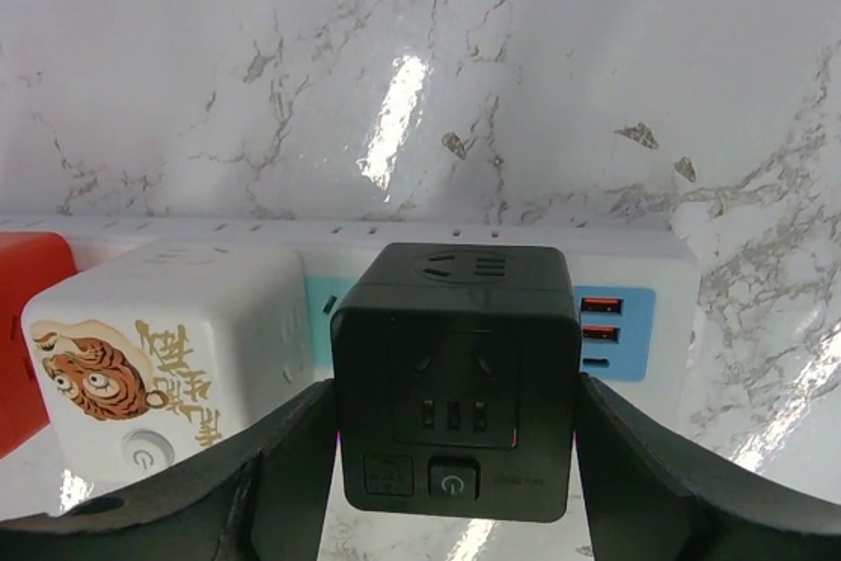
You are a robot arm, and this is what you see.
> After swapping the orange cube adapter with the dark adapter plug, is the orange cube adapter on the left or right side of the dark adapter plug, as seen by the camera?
Right
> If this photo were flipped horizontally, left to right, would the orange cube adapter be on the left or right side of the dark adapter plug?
Right
